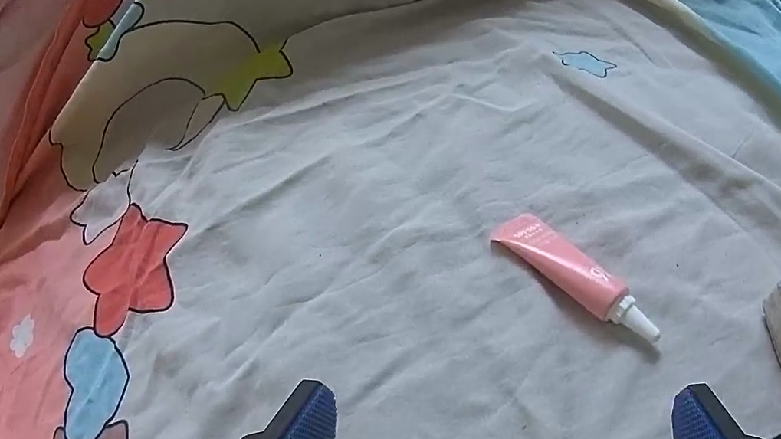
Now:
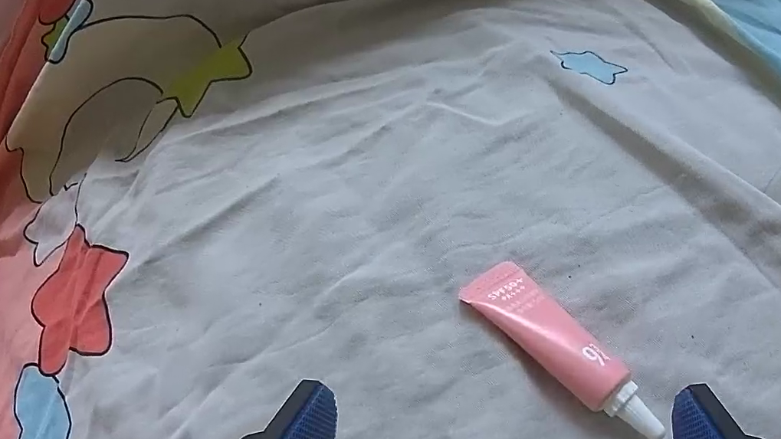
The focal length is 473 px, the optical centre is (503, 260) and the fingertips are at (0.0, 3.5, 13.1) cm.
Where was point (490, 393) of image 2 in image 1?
[519, 310]
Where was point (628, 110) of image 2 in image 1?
[618, 97]
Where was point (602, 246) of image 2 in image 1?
[602, 199]
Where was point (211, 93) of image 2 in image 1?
[257, 90]
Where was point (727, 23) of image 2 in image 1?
[701, 25]
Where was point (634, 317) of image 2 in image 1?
[630, 251]
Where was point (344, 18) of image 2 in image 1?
[373, 26]
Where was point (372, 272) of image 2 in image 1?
[416, 224]
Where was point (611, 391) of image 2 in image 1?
[614, 300]
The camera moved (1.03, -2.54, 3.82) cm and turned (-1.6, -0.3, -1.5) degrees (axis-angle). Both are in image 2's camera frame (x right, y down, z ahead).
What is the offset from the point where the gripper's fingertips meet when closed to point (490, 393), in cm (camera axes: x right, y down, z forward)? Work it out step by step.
In image 1: (519, 310)
Lens distortion: small
With the camera's turn undone = (519, 310) rotated by (1.6, 0.3, 1.5) degrees = (520, 297)
Shift in y = 297 - 393 = -96 px
Pixels from centre = 297 - 260 = 37 px
Depth = (focal length * move down - pixels from centre * move ahead) / shift = (473 * (-2.54) - 37 * 3.82) / (-96) = (-1201.42 - 141.34) / (-96) = -1342.76 / (-96) = 14.0 cm
Right of the camera = (x - centre x) * depth / focal length = (490 - 503) * 14.0 / 473 = -0.4 cm
Down from the camera = (y - centre y) * depth / focal length = (393 - 260) * 14.0 / 473 = 3.9 cm
Offset = (right, down, depth) - fingertips = (-0.4, 3.9, 14.0) - (0.0, 3.5, 13.1) = (-0.4, 0.4, 0.9) cm
Between the fingers? maybe
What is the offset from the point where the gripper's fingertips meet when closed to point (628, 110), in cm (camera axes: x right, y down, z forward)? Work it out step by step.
In image 1: (618, 97)
Lens distortion: too large to triangulate
Depth ≈ 18.6 cm
Right of the camera ≈ 5.2 cm
Down from the camera ≈ -6.3 cm
Offset = (right, down, depth) - fingertips = (5.2, -6.3, 18.6) - (0.0, 3.5, 13.1) = (5.2, -9.8, 5.5) cm
Between the fingers? no
